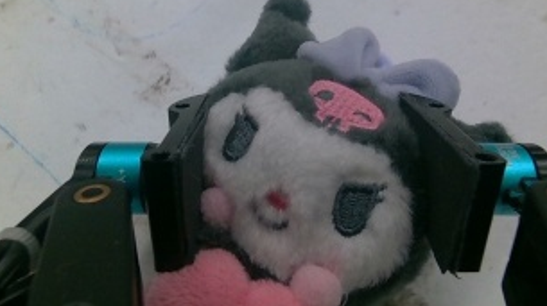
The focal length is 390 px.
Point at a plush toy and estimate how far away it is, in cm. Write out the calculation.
Pixel: (314, 204)
Endpoints: (204, 156), (423, 223)
Size in pixels = sqrt((423 - 204)^2 + (223 - 156)^2) = 229 px
Actual size ≈ 5.2 cm
Depth = focal length * actual size / size in pixels = 390 * 5.2 / 229 = 8.9 cm
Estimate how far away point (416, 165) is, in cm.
8.9
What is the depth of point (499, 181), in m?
0.073
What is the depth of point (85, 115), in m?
0.154
